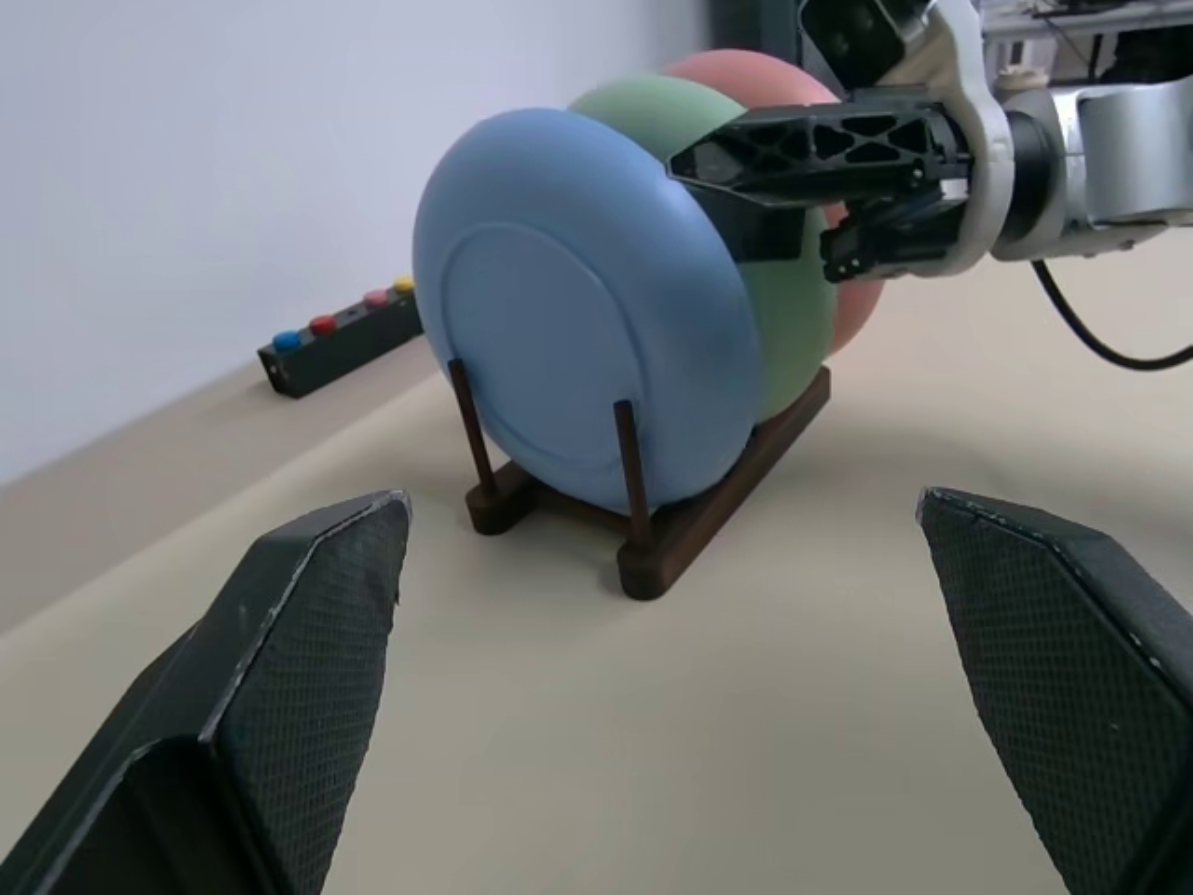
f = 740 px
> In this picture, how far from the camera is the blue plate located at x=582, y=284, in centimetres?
Roughly 28.7 centimetres from the viewpoint.
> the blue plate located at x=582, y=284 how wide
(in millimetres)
Roughly 181 millimetres.
